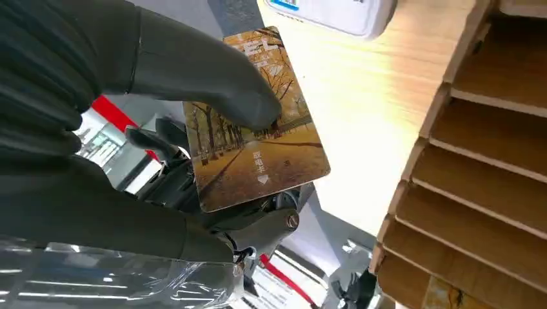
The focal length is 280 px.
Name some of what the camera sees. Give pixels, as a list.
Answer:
- autumn-tree printed plastic card [258,154]

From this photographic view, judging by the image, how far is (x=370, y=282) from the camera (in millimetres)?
1877
